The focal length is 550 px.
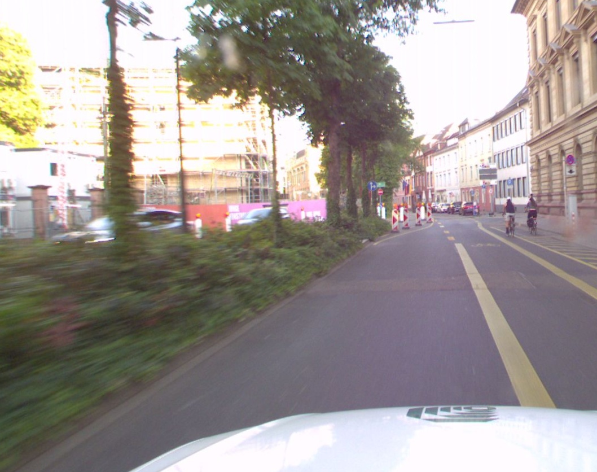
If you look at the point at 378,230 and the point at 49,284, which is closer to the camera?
the point at 49,284

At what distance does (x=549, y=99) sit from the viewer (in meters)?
33.4

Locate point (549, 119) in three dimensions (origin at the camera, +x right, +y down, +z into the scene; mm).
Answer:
(16794, -7699, 33466)

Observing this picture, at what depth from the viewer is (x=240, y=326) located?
749 cm

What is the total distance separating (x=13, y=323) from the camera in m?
4.50

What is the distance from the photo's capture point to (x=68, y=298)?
5.10 m

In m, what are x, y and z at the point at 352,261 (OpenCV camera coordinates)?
(1.53, 0.65, 14.61)

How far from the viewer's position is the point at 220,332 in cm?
686

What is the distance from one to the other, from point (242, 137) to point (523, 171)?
33.7m

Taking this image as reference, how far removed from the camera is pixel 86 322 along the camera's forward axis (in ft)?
17.0

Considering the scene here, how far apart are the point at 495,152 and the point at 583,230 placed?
144 ft

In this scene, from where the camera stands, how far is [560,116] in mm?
29591

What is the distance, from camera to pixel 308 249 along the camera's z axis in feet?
39.6

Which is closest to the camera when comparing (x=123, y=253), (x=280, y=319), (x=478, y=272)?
(x=123, y=253)

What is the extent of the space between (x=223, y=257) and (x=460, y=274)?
15.6 ft

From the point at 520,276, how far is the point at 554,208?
2476 centimetres

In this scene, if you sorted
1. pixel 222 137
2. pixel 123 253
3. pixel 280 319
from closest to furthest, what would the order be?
1. pixel 123 253
2. pixel 280 319
3. pixel 222 137

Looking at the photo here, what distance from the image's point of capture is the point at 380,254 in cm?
1613

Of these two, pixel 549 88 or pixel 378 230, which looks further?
pixel 549 88

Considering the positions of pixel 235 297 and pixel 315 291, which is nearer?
pixel 235 297

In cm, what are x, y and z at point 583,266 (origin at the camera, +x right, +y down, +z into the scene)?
(626, 70, 1101)

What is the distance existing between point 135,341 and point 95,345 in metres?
0.32

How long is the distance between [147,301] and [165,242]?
184cm
